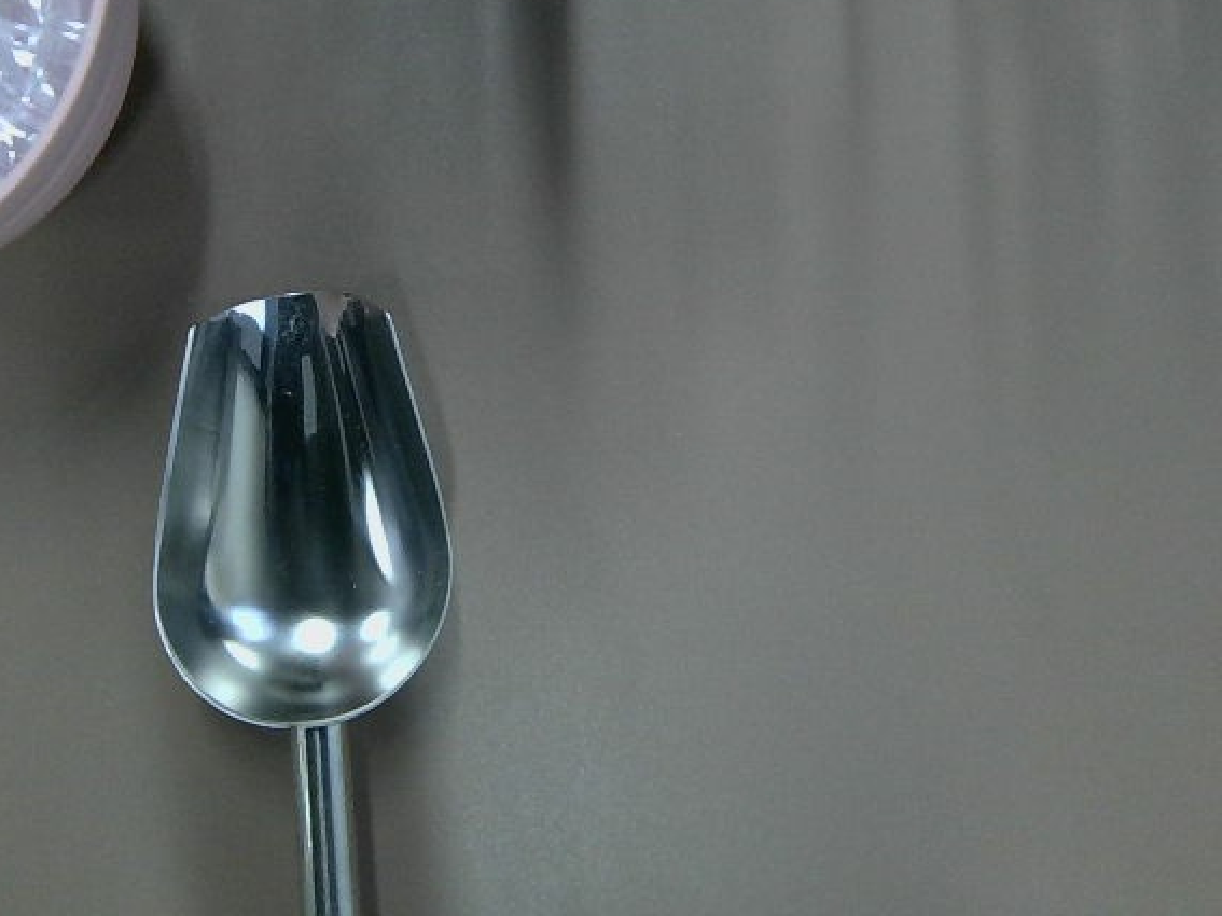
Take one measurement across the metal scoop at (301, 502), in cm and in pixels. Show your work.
True size ≈ 17.9 cm
Edge pixels: (301, 294), (301, 820)
Size in pixels = 820 - 294 = 526 px
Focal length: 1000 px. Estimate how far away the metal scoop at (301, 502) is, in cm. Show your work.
Depth = focal length * true size / size in pixels = 1000 * 17.9 / 526 = 34.0 cm
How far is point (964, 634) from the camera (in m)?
0.375
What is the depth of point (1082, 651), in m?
0.376
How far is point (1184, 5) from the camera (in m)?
0.376
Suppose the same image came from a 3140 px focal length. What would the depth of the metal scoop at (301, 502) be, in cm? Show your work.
Depth = focal length * true size / size in pixels = 3140 * 17.9 / 526 = 106.9 cm
